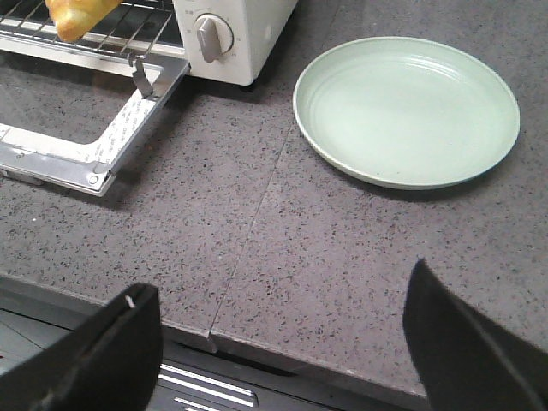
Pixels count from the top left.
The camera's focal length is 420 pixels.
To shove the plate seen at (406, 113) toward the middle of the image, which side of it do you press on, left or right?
right
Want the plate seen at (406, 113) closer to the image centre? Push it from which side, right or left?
right
